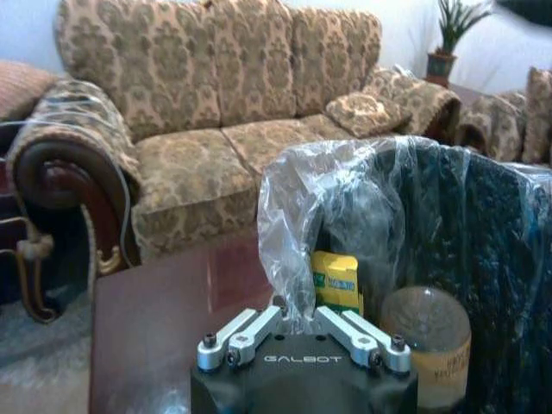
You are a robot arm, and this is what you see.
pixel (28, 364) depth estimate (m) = 1.09
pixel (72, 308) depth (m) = 1.27
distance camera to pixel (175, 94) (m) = 1.54
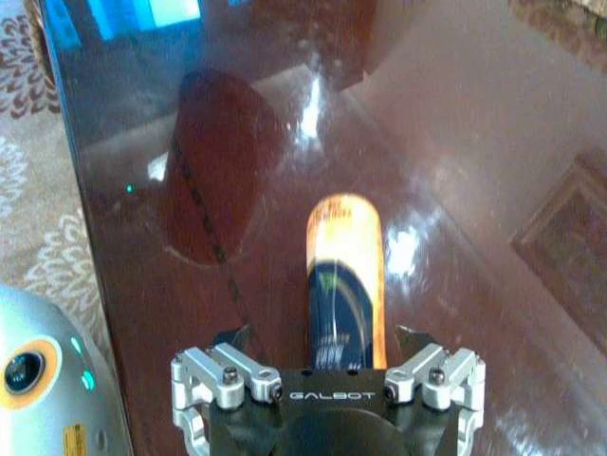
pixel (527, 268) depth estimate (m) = 0.30
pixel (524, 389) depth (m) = 0.25
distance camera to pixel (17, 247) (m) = 0.89
